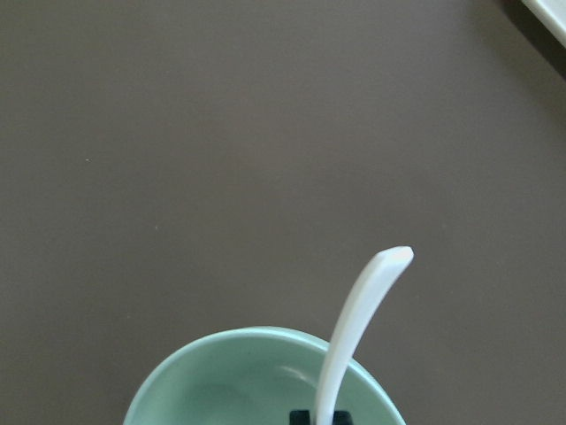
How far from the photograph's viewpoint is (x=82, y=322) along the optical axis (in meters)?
0.25

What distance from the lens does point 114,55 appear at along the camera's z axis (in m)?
0.25

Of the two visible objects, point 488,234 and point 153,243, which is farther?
point 153,243

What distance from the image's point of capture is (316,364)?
0.655 feet

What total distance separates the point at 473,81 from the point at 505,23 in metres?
0.03

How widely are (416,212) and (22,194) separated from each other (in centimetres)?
24.4

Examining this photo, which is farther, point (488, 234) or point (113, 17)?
point (113, 17)

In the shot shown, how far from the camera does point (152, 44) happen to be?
0.25 meters

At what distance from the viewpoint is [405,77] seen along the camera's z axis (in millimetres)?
215

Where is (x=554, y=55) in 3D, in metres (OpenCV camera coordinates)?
(0.132, -0.076, 0.199)

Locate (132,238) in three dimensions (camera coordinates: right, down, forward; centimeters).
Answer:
(-9.2, 1.7, 24.7)

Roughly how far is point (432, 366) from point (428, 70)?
0.15 m

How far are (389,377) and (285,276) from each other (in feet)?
0.25

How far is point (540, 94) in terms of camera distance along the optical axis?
0.20 m

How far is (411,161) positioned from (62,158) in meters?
0.21

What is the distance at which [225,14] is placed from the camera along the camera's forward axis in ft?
0.78

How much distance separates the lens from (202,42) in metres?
0.24

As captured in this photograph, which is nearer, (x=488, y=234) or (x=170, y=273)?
(x=488, y=234)

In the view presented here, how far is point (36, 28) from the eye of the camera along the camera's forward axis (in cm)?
26.4

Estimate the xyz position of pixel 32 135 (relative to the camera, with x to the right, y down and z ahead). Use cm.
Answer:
(-16.3, -4.9, 26.4)

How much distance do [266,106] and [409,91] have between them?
0.253 ft
